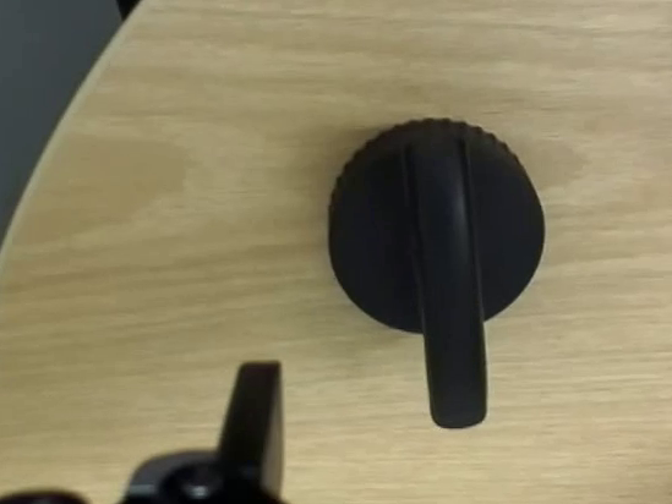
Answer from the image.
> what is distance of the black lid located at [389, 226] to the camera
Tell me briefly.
The camera is 26.9 centimeters from the black lid located at [389, 226].
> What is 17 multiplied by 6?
17 multiplied by 6 is 102.
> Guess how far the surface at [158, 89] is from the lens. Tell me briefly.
I'd say 27.1 centimeters.
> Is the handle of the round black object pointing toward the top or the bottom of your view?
The handle sticks out toward the bottom of the view.
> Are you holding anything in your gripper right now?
No, I don't see anything held in my gripper.
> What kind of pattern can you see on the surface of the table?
It has a light wood grain with streaks running roughly from side to side.
